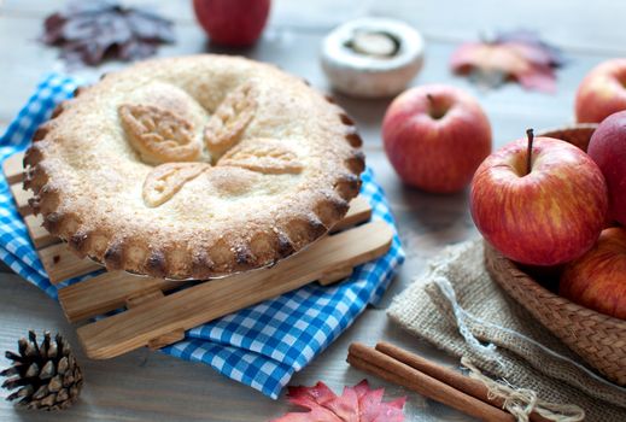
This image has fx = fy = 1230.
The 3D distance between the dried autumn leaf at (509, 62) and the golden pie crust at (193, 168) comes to 36 centimeters.
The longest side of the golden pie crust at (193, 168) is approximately 22 centimeters.
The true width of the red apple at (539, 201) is 8 centimeters.
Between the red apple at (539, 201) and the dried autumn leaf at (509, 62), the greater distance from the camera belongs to the dried autumn leaf.
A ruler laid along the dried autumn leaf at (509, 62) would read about 10 centimeters.
